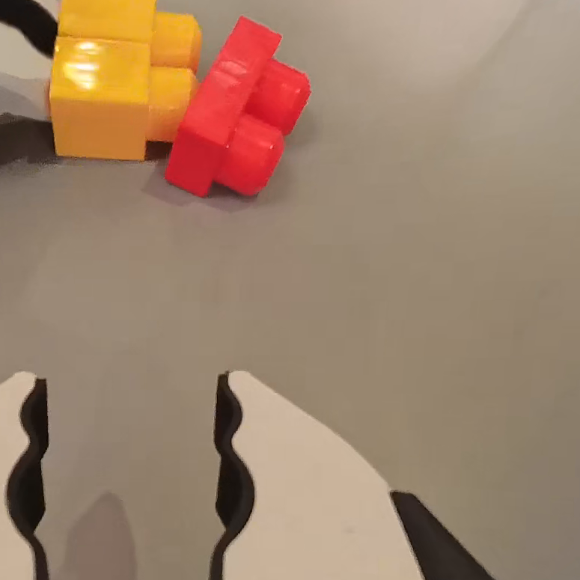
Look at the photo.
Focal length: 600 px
> From where this photo was taken, how far away is the grey desk near x=426, y=249? I need it in millimeters. Digits only.
278
> From the camera, how far is the surface at x=441, y=228? I need it in millimeters. Digits only.
285
> At what distance from the camera does the surface at x=336, y=133 appear? I need it in millimeters. Digits only.
301
> From this vantage point, how far off is the surface at x=376, y=293? I need it in millimeters. Digits only.
261
> Please verify whether the lens is less than 100 millimeters from the surface at x=273, y=320. (yes/no)
No.
> What's the camera depth reading for the surface at x=447, y=477? I need it in millimeters. Digits only.
225
